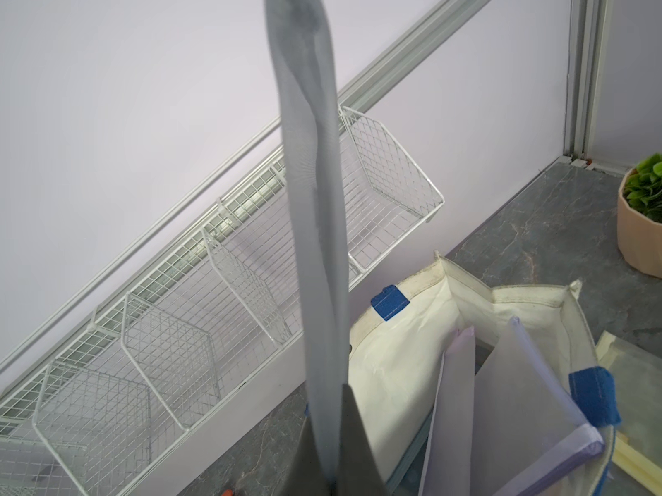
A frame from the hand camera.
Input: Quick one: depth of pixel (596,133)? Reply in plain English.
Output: It's 54.4cm away.
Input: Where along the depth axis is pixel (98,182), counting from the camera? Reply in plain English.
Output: 28.3cm, roughly.
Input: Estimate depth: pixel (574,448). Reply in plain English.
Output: I'd say 20.6cm.
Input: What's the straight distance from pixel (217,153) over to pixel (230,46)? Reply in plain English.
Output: They're about 10.4cm apart.
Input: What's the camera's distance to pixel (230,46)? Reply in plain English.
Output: Estimated at 28.0cm.
